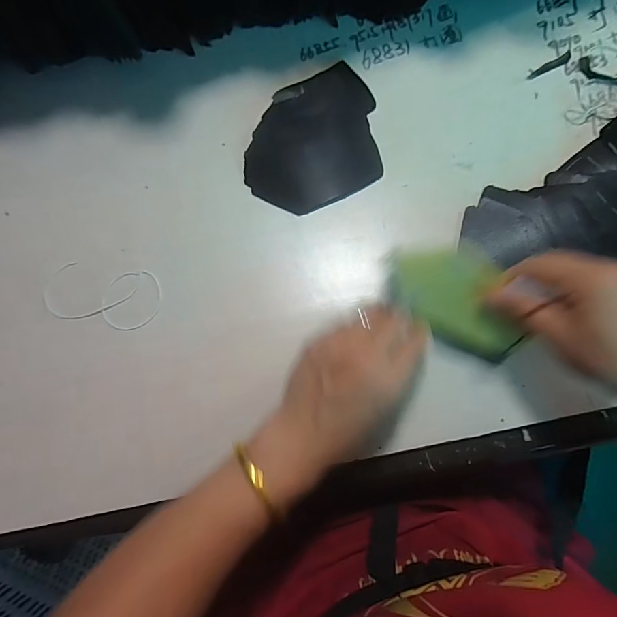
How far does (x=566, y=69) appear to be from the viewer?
401 millimetres

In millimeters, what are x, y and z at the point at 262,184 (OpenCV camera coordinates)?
(-46, -127, 395)

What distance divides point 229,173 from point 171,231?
3.34 inches

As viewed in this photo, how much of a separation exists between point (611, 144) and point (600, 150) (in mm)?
11

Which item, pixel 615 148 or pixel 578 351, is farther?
pixel 615 148

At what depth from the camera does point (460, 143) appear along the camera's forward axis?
0.392 m

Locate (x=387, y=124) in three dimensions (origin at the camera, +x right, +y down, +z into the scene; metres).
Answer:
(0.085, -0.196, 0.402)

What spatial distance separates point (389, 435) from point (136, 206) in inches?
13.00

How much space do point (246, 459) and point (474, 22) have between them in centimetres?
51.2

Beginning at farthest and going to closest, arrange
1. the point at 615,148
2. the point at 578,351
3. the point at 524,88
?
1. the point at 524,88
2. the point at 615,148
3. the point at 578,351

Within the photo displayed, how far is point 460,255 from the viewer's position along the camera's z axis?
0.295 m

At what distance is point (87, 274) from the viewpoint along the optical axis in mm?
384

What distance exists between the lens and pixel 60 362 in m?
0.356

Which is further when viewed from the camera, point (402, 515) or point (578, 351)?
point (402, 515)

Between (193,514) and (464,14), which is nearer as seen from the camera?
(193,514)

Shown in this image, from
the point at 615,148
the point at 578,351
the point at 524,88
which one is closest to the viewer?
the point at 578,351

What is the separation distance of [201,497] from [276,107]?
0.375 metres

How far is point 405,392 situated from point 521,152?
27.7 cm

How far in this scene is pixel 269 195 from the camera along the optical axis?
15.45 inches

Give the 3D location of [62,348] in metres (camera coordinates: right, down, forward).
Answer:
(-0.221, 0.036, 0.360)

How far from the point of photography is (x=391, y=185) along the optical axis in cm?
38.3

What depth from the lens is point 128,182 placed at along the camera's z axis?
1.322 ft

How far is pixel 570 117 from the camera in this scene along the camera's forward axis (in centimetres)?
38.5
